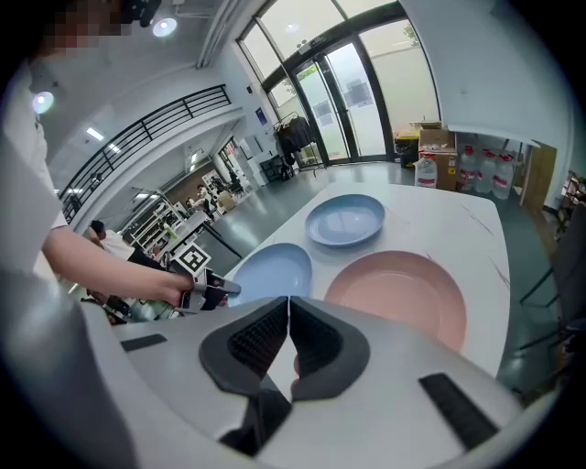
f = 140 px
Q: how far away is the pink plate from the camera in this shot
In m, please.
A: 0.21 m
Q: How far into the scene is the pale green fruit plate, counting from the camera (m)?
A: This photo doesn't show any pale green fruit plate.
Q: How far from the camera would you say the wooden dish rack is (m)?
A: I can't spot any wooden dish rack.
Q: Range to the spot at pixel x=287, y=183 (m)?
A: 3.66 m
